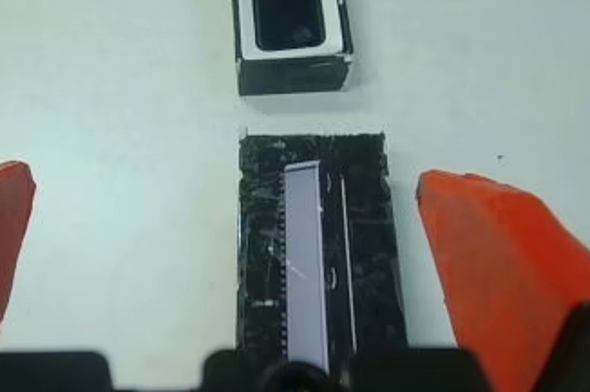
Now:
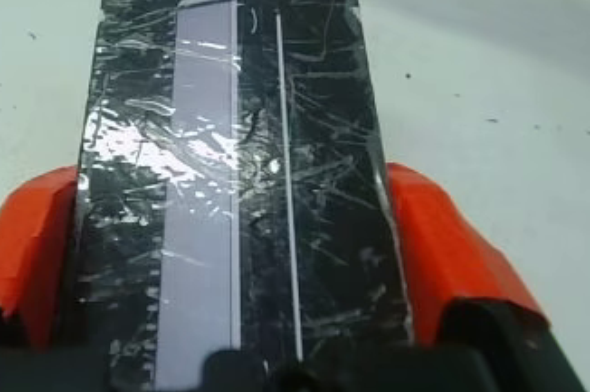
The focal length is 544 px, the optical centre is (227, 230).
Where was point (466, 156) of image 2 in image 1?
out of view
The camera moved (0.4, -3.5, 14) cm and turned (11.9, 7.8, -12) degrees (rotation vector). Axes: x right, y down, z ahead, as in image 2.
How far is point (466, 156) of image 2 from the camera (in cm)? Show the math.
Same point in image 1: out of view, so can't triangulate
Depth by eye ≈ 17.6 cm
